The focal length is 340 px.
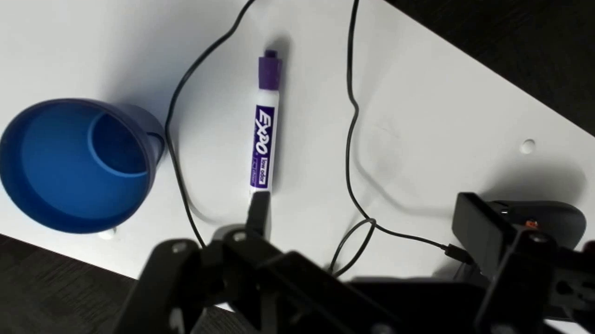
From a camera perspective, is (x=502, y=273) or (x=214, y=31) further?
(x=214, y=31)

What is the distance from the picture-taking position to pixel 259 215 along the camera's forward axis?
131 millimetres

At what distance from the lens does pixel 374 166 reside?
0.976 ft

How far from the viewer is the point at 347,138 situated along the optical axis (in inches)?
11.27

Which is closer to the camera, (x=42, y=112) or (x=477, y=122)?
(x=42, y=112)

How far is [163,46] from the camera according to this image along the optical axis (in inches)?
10.08

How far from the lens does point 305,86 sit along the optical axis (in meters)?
0.275

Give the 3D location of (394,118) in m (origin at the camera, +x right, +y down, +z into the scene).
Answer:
(0.080, -0.042, 0.289)

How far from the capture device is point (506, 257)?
0.098 m

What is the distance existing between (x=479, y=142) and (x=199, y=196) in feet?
0.818

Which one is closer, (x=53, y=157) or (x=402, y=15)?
(x=53, y=157)

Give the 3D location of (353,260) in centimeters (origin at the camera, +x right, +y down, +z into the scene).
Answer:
(5.0, 8.6, 31.5)

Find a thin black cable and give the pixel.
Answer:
[347, 153]

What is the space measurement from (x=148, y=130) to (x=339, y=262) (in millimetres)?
202

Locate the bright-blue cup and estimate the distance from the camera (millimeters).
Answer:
(56, 172), 219 millimeters

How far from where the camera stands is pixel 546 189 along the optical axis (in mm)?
325

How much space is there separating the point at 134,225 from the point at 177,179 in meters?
0.053

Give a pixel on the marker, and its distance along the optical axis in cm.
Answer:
[265, 134], 26.7 cm

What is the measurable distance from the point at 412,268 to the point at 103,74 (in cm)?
31.6

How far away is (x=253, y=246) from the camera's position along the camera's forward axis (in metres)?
0.109
